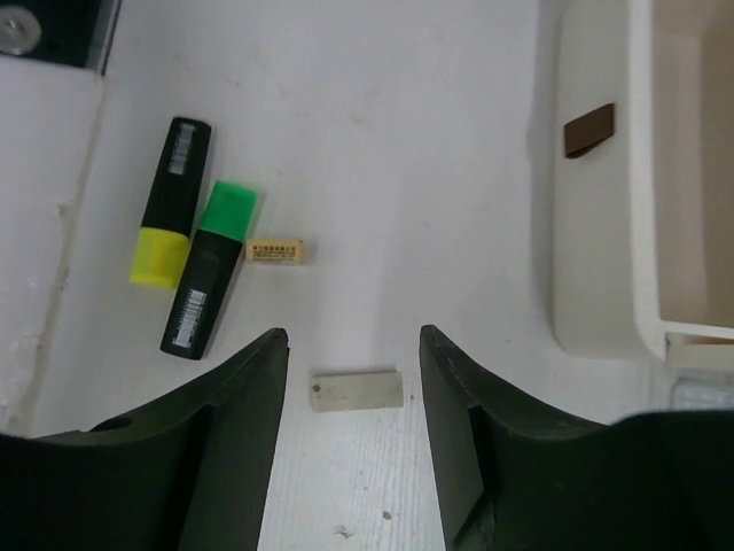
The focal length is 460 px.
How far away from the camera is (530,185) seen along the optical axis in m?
0.316

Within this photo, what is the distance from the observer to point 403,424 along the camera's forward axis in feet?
0.915

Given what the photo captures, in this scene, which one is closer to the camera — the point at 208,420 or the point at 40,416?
the point at 208,420

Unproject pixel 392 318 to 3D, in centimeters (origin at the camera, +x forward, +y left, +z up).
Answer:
(28.7, -1.5, -2.5)

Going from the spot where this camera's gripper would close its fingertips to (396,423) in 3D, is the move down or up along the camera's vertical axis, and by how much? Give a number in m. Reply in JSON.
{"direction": "down", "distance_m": 0.069}

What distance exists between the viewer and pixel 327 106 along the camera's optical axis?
11.83 inches

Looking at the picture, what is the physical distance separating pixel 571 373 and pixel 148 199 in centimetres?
28.8

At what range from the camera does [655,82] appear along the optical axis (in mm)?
326

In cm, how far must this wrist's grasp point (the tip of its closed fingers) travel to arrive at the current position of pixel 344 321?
13.4

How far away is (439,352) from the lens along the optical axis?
0.116 meters

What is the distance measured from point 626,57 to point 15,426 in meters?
0.394

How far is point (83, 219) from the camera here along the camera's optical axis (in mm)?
266

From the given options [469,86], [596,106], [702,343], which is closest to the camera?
[702,343]

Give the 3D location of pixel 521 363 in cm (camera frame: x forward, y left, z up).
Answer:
(29.6, -10.0, -5.5)

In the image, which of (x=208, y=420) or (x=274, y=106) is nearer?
(x=208, y=420)

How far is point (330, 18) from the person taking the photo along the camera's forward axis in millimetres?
310

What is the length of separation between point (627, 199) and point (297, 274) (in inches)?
7.50

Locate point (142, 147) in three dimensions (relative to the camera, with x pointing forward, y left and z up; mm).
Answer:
(277, 140, 81)

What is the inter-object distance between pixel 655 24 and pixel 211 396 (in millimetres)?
400

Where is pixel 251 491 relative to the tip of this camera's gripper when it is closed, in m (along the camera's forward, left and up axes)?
(-0.047, 0.022, -0.029)

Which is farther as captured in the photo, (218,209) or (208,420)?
(218,209)

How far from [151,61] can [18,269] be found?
0.150m

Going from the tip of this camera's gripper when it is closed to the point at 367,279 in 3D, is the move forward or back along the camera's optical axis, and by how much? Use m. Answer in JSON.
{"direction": "forward", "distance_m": 0.139}

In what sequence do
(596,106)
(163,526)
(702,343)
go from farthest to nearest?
(596,106)
(702,343)
(163,526)

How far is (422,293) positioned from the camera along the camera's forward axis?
293 mm

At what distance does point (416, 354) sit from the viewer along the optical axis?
0.287 m

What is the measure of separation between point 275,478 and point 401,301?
0.425 feet
